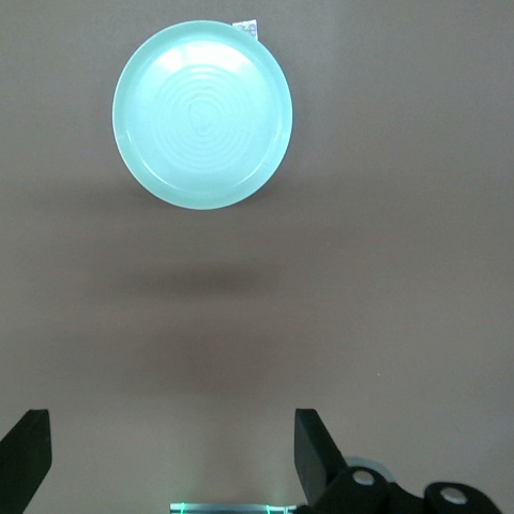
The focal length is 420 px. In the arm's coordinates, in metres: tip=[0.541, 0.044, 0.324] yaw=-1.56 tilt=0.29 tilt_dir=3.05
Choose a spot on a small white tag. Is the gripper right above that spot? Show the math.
Small white tag: pixel (245, 26)
Where the gripper would land: (197, 208)
Offset right in the image ~ 0.052 m
Offset up in the image ~ 0.182 m
Image right, in the arm's axes = (cos(yaw), sin(yaw)) = (cos(-1.56), sin(-1.56)) = (0.011, -1.000)
Image up, in the arm's axes = (-sin(yaw), cos(yaw)) = (1.000, 0.011)
Move = offset right * image right + offset up * image up = 0.052 * (0.011, -1.000) + 0.182 * (1.000, 0.011) = (0.183, -0.050) m
New position = tip + move = (0.541, 0.044) + (0.183, -0.050) = (0.724, -0.006) m
Distance to move = sqrt(0.183**2 + (-0.050)**2) = 0.190 m
Lined up (within 0.02 m)? 0.190 >= 0.02, so no
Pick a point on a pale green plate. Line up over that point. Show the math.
Pale green plate: pixel (202, 116)
Where the gripper would land: (197, 208)
Offset right in the image ~ 0.008 m
Offset up in the image ~ 0.099 m
Image right, in the arm's axes = (cos(yaw), sin(yaw)) = (cos(-1.56), sin(-1.56)) = (0.011, -1.000)
Image up, in the arm's axes = (-sin(yaw), cos(yaw)) = (1.000, 0.011)
Move = offset right * image right + offset up * image up = 0.008 * (0.011, -1.000) + 0.099 * (1.000, 0.011) = (0.099, -0.007) m
New position = tip + move = (0.541, 0.044) + (0.099, -0.007) = (0.640, 0.037) m
Distance to move = sqrt(0.099**2 + (-0.007)**2) = 0.099 m
Lined up before moving (within 0.02 m)? 0.099 >= 0.02, so no
